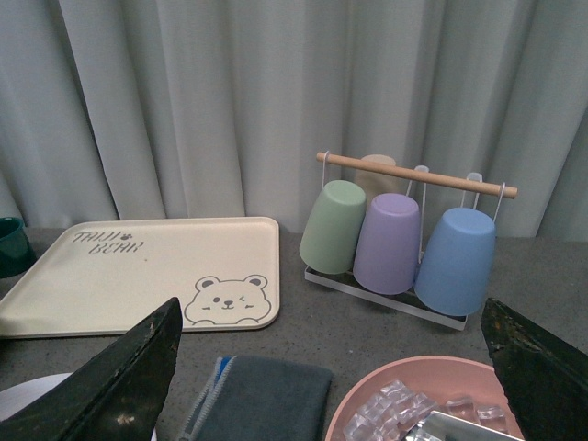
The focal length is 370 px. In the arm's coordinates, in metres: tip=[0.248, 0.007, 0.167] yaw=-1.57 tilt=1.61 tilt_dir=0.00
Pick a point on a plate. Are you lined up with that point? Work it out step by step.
Plate: pixel (27, 394)
Going straight down, the gripper lands: below the picture
Offset right in the picture ≈ -0.275 m
Offset up in the picture ≈ 0.156 m
Picture right, in the arm's axes = (cos(yaw), sin(yaw)) = (cos(-1.57), sin(-1.57)) = (0.001, -1.000)
Picture up, in the arm's axes = (-sin(yaw), cos(yaw)) = (1.000, 0.001)
Move = offset right × picture right + offset up × picture up = -0.275 × (0.001, -1.000) + 0.156 × (1.000, 0.001) = (0.156, 0.275) m
Target = tip + move = (0.248, 0.007) + (0.156, 0.275) = (0.404, 0.282) m
Length of the move = √(0.156² + 0.275²) = 0.316 m
Lined up (within 0.02 m)? 0.316 ≥ 0.02, so no
